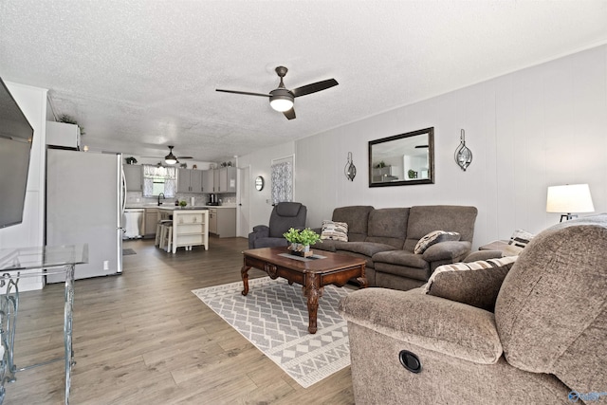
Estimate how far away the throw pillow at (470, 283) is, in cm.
110.3
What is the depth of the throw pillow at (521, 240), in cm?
178.8
